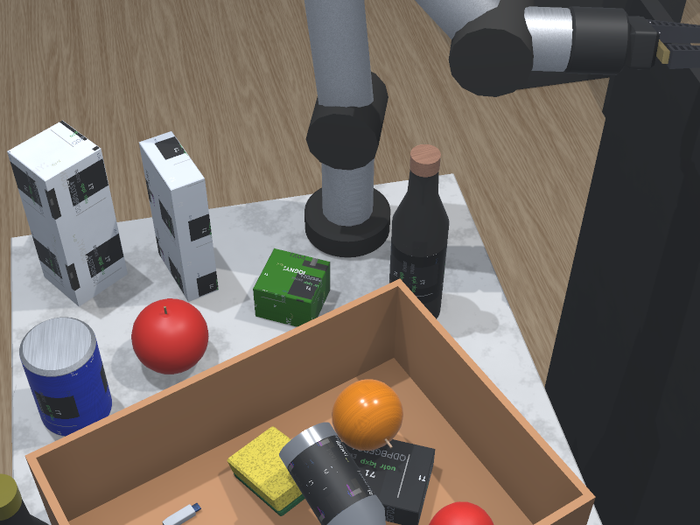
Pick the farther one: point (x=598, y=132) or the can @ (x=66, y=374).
Point (x=598, y=132)
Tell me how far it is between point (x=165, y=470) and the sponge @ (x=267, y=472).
11.5 centimeters
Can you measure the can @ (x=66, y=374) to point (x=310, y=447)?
25.3 centimeters
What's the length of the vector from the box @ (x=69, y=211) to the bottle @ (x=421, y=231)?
37.1 centimeters
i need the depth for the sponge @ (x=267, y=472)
102.8 centimeters
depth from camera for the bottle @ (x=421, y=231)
110.7 centimeters
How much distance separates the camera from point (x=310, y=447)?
96.7 centimeters
